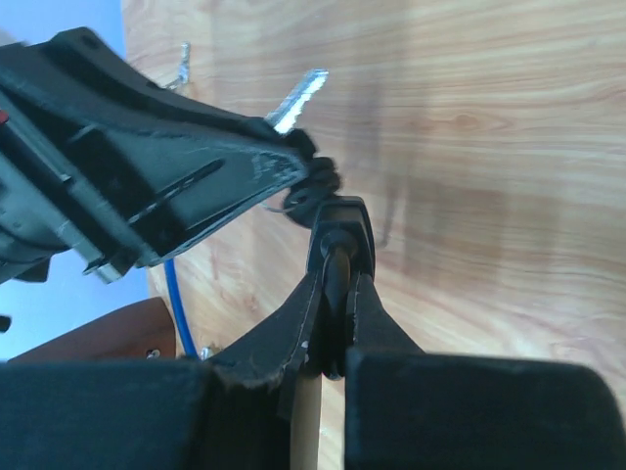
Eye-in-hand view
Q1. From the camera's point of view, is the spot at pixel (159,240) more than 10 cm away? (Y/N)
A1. Y

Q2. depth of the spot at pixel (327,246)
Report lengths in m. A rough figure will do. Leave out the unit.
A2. 0.15

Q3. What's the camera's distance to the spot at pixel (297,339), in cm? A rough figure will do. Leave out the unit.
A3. 9

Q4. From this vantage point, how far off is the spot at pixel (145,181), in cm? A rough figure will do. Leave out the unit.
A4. 18

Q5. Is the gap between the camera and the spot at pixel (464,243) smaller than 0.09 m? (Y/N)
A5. N

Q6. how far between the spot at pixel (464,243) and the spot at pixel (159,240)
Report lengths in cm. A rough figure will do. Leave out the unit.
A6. 14

